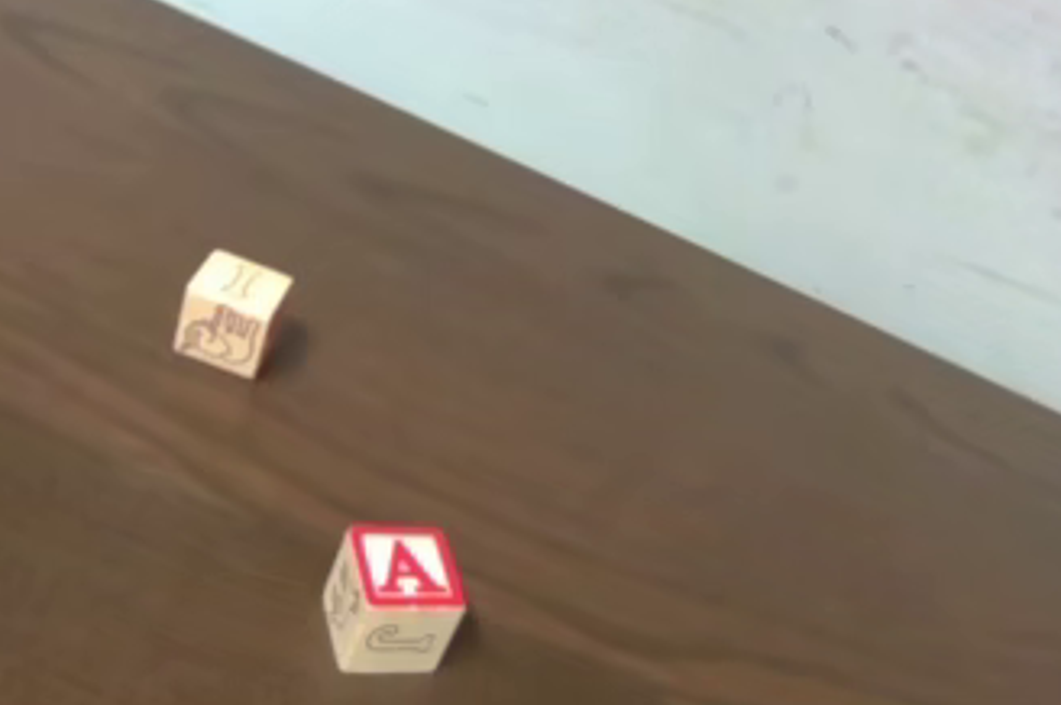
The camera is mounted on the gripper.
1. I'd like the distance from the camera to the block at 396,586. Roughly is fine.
0.29m
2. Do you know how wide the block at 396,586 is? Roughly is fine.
0.04m
